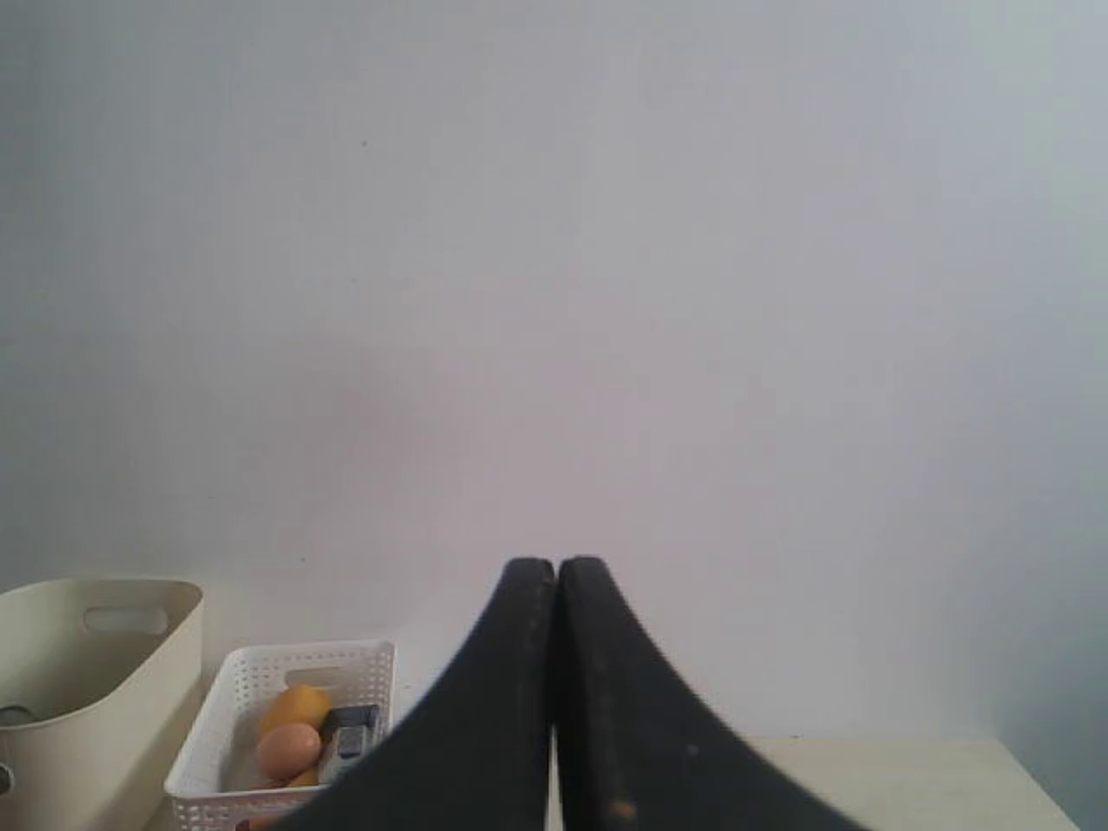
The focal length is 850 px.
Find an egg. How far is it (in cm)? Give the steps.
Pixel: (289, 748)
Opposite edges: (257, 752), (319, 752)
Apparent span = 319 − 257 = 62 px
Real span ≈ 5.2 cm
Depth = focal length × real span ÷ apparent span = 850 × 5.2 ÷ 62 = 71.3 cm
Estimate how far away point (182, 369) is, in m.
0.741
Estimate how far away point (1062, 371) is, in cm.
72.1
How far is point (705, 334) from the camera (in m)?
0.724
